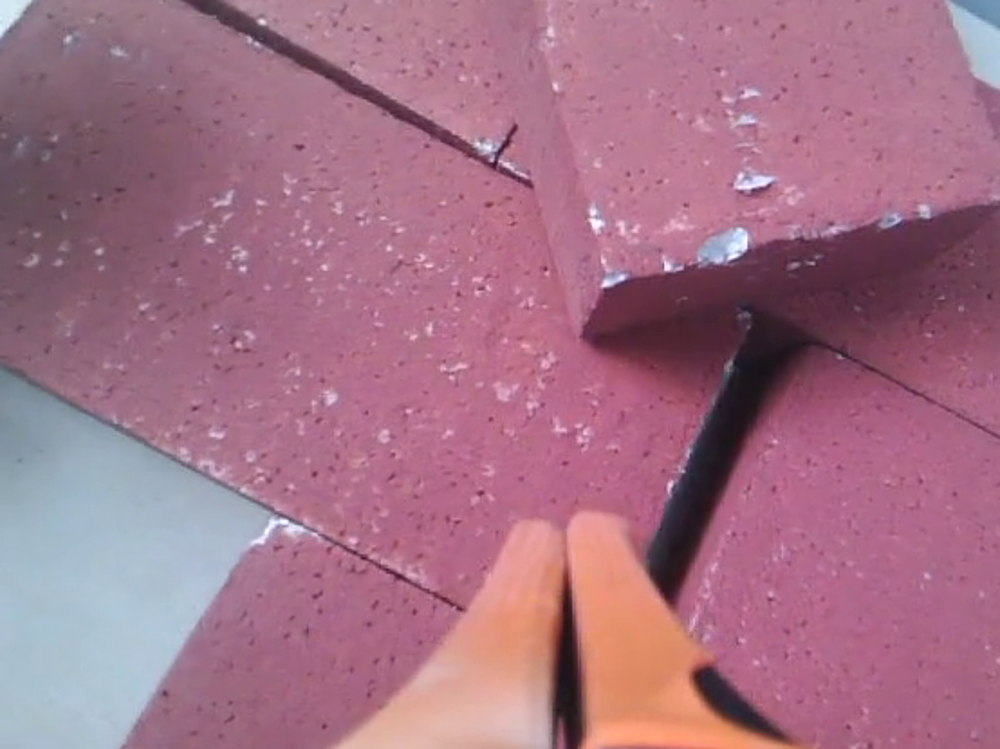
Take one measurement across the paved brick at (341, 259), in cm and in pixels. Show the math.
True size ≈ 11.6 cm
Opposite edges: (224, 480), (412, 128)
Apparent size = √((412 − 224)² + (480 − 128)²) = 399 px
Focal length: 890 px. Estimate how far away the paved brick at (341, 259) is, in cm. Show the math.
Depth = focal length × true size / apparent size = 890 × 11.6 / 399 = 25.9 cm
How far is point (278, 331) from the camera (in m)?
0.249
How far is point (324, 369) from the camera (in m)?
0.248
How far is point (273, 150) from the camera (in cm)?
26.4
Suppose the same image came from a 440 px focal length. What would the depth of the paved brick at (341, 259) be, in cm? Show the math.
Depth = focal length × true size / apparent size = 440 × 11.6 / 399 = 12.8 cm
